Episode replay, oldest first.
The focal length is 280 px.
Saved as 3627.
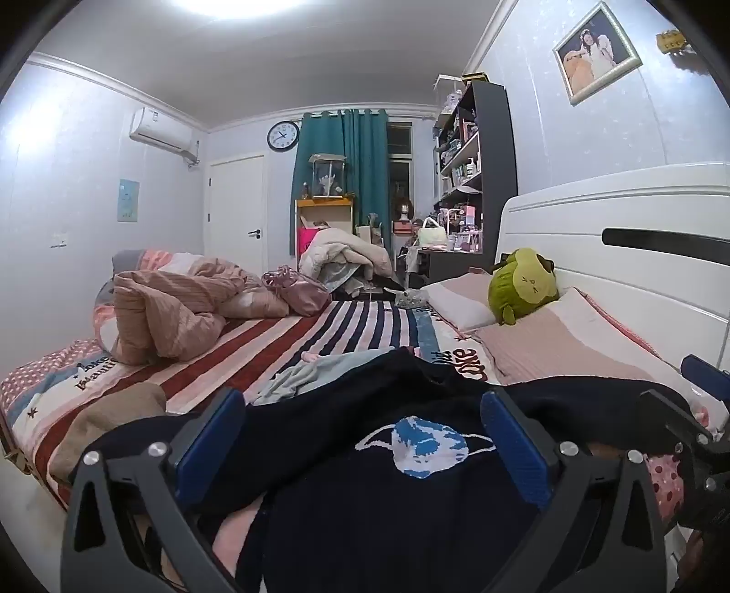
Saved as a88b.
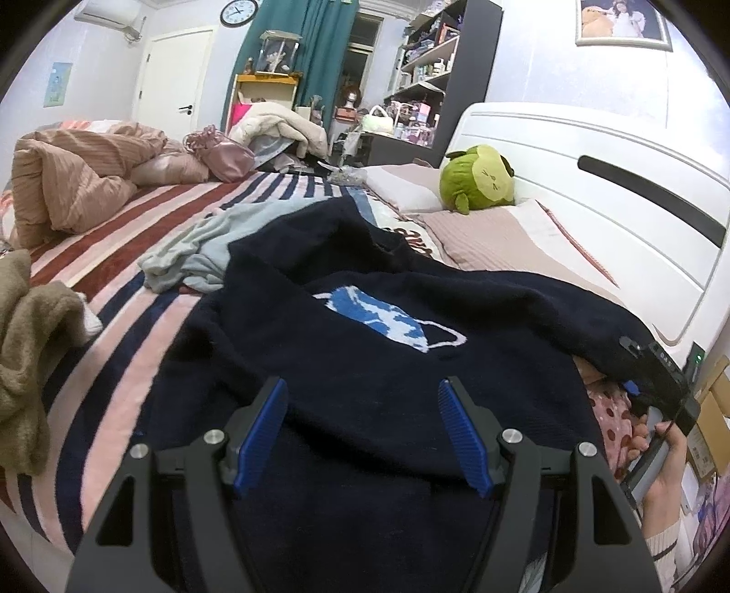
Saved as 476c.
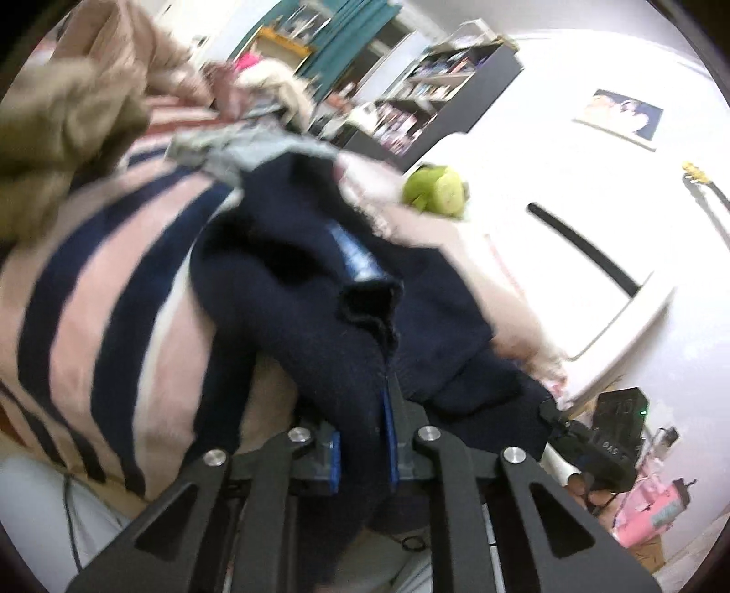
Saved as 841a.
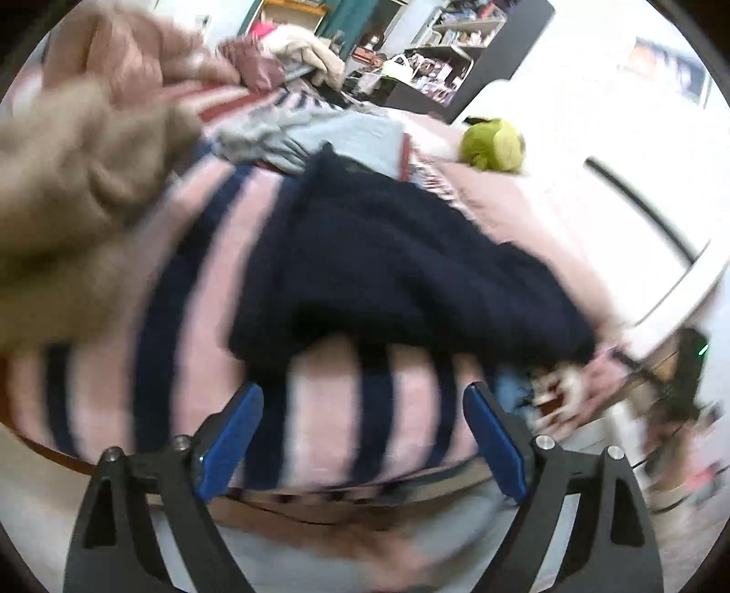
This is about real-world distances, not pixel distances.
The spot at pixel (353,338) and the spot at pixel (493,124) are 38.6 inches apart.
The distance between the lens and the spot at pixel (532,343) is 9.5 inches.
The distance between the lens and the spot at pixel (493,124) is 29.5 inches.
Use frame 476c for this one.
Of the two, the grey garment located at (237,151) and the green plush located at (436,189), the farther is the green plush.
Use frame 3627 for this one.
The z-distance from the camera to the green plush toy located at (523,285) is 31.7 inches.
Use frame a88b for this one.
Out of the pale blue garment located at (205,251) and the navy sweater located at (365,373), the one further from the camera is the pale blue garment.
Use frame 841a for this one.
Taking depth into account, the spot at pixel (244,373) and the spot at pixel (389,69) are 87.1 inches apart.
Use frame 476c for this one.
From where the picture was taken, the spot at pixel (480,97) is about 52.6 inches away.
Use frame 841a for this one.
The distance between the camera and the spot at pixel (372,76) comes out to 57.5 inches.
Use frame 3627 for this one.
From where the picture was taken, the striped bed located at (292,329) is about 41.7 inches away.
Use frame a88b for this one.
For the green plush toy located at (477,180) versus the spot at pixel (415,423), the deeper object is the green plush toy located at (477,180).
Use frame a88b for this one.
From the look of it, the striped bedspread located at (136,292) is 11.6 inches from the camera.
